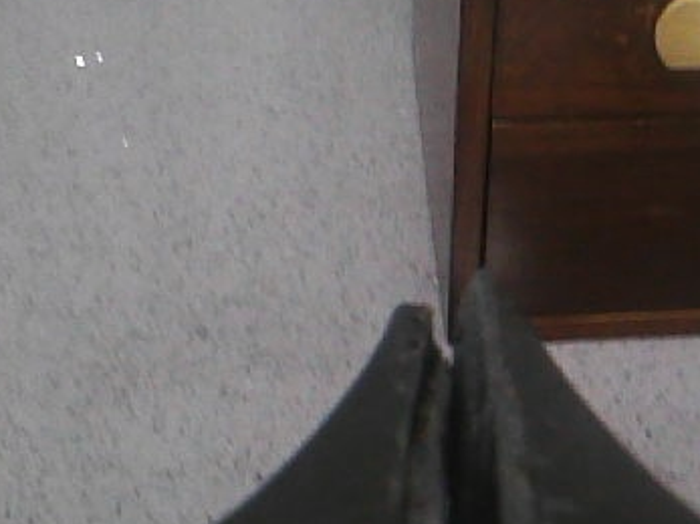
Guess how far the surface at column 182, row 353 is from the lens. Reply in plain English. -> The camera sees the surface at column 182, row 353 at a depth of 43.5 centimetres.
What is the Euclidean distance between the surface at column 400, row 444 and the surface at column 182, row 353? Reply in plain English. -> Going straight from the surface at column 400, row 444 to the surface at column 182, row 353 covers 36.2 centimetres.
Estimate the distance that separates the surface at column 684, row 522 and the surface at column 632, row 111. Reply in plain English. -> Straight-line distance, the surface at column 684, row 522 to the surface at column 632, row 111: 29.6 centimetres.
Estimate how far from the lens the surface at column 400, row 444 is. Reply in plain English. -> From the lens, the surface at column 400, row 444 is about 8.1 centimetres away.
